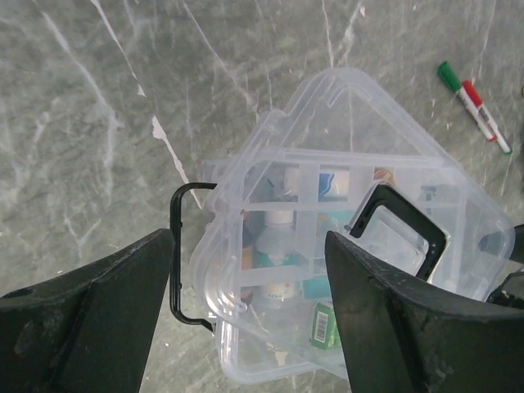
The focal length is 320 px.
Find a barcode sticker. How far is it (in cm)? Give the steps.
Location: (321, 327)
Opposite edges: (319, 342), (323, 312)
Apparent size = sqrt((323 - 319)**2 + (342 - 312)**2) = 30 px
Actual size ~ 2.3 cm
Distance from the camera = focal length * actual size / apparent size = 320 * 2.3 / 30 = 24.5 cm
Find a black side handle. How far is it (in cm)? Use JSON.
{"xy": [175, 213], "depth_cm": 30.6}
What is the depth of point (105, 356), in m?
0.091
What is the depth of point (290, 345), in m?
0.225
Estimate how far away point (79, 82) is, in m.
0.268
